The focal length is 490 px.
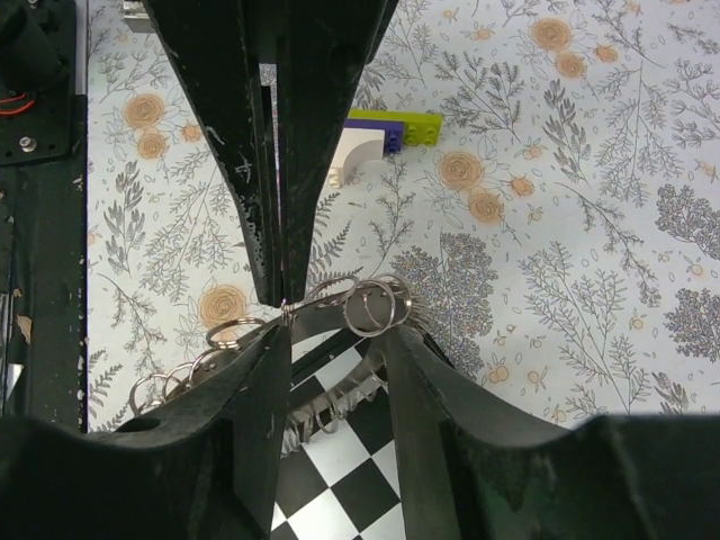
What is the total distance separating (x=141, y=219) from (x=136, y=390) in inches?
5.85

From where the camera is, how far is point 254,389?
3.71 inches

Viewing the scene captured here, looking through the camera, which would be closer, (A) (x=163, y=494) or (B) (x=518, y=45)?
(A) (x=163, y=494)

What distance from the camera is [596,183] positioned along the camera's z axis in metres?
0.435

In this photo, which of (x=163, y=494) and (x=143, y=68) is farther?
(x=143, y=68)

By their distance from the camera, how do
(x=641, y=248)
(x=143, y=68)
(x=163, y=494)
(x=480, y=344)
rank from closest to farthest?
(x=163, y=494) < (x=480, y=344) < (x=641, y=248) < (x=143, y=68)

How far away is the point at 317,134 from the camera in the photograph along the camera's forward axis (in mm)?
116

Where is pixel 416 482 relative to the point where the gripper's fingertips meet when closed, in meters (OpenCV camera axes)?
(0.018, 0.019, -0.059)

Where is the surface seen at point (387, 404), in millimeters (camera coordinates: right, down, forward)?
(20, 97, 353)

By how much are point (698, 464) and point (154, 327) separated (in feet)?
1.335

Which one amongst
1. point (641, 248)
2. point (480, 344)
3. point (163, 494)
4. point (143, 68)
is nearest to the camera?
point (163, 494)

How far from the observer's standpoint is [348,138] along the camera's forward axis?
0.411 metres

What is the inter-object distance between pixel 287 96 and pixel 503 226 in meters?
0.342

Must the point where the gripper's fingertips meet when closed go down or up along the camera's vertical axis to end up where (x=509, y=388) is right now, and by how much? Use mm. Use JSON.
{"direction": "down", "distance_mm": 71}

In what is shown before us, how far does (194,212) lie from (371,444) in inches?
9.73

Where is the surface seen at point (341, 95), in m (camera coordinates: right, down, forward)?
(-0.004, -0.039, 0.110)

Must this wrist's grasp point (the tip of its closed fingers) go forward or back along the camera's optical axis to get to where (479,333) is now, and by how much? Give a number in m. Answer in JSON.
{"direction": "forward", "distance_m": 0.242}

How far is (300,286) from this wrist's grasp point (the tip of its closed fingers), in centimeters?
1.9

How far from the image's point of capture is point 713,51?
0.481 meters

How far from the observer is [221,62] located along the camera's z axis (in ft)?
0.328

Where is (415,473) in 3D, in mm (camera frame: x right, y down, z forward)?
(10, 38, 92)

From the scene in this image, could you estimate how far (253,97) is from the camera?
10.8cm

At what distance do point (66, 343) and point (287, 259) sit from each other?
1.097 feet

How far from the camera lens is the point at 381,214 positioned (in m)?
0.424

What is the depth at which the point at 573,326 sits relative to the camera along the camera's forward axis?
394 mm

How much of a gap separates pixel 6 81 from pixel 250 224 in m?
0.452

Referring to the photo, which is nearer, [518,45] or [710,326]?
[710,326]
